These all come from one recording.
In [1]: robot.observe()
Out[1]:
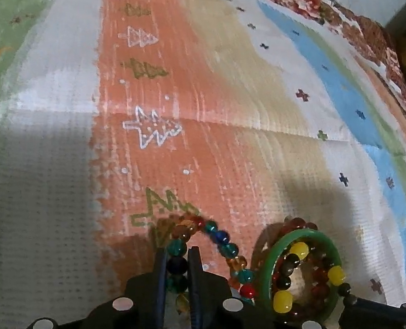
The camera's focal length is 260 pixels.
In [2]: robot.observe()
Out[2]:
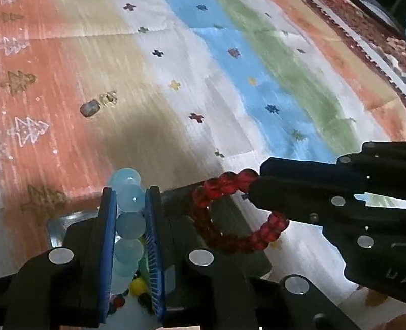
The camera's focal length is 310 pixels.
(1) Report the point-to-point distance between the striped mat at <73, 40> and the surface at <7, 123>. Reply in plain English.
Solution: Roughly 159 mm in a straight line.
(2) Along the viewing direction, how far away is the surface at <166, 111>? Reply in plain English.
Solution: It's roughly 356 mm from the lens.
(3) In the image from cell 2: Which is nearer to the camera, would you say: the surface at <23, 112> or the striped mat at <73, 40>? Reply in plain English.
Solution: The surface at <23, 112> is the nearer one.
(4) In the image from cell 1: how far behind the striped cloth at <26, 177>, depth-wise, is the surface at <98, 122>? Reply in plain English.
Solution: By about 40 mm.
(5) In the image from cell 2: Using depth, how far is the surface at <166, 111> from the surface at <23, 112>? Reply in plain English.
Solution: Straight line: 161 mm.
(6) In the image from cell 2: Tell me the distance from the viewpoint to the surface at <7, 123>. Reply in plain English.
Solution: Maybe 262 mm.
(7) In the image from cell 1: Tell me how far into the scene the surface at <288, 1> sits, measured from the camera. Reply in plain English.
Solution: Its depth is about 606 mm.
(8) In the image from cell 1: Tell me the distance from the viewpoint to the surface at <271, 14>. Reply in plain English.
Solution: 471 mm from the camera.
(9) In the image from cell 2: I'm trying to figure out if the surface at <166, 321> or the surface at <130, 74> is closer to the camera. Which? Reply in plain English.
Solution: I'd say the surface at <166, 321>.
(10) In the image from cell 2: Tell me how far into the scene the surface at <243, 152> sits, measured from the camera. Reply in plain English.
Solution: Around 363 mm.
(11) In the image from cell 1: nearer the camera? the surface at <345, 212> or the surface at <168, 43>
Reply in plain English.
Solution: I'd say the surface at <345, 212>.
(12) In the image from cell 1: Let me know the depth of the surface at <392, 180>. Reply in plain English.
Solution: I'd say 308 mm.
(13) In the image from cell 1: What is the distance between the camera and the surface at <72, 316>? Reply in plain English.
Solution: Maybe 95 mm.
